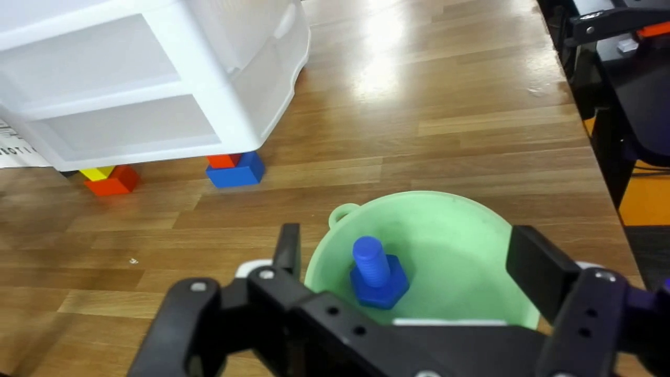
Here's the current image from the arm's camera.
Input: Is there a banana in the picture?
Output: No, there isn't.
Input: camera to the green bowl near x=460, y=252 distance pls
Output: 0.322 meters.
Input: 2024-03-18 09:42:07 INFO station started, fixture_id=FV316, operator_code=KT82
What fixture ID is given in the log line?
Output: FV316
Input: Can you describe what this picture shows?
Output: A gripper is held over a wooden surface with a round container holding a plastic bolt-shaped object, and a white drawer unit resting on colored blocks is nearby.
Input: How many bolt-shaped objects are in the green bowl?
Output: There is one bolt-shaped object in the green bowl.
